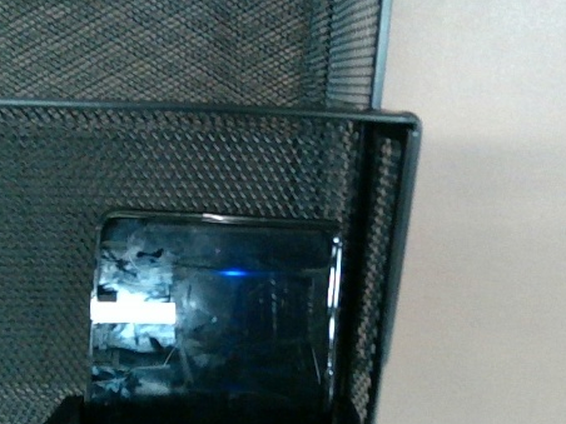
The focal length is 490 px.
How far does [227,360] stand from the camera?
0.454 feet

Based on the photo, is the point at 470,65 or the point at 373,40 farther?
the point at 470,65

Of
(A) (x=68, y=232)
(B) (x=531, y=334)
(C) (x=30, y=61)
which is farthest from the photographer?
(B) (x=531, y=334)

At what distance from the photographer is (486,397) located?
1.146ft

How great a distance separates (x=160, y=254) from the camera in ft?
0.457

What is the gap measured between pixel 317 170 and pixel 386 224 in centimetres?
13.7

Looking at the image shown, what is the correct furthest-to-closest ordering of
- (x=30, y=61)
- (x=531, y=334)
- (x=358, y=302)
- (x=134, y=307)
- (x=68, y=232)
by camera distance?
(x=531, y=334), (x=68, y=232), (x=30, y=61), (x=358, y=302), (x=134, y=307)

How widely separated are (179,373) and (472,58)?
0.240 m

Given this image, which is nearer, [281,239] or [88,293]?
[281,239]

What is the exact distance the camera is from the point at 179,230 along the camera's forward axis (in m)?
0.140

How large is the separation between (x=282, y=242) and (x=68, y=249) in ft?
0.599

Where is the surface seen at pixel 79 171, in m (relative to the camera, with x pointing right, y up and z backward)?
(-0.114, 0.022, -0.263)

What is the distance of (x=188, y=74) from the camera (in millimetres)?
260

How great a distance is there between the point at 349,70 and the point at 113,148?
14.3 centimetres

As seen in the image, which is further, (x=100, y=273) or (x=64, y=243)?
(x=64, y=243)

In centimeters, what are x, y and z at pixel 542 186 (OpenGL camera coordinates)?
(15.9, 1.5, -31.1)

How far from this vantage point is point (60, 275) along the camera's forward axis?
0.276 meters

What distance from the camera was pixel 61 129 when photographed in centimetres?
25.7

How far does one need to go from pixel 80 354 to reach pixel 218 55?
0.650 feet

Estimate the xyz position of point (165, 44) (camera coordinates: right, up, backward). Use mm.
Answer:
(-62, 88, -254)

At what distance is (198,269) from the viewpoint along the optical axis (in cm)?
14.0

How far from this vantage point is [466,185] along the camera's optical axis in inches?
11.94

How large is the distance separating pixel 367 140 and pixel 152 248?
0.072 meters
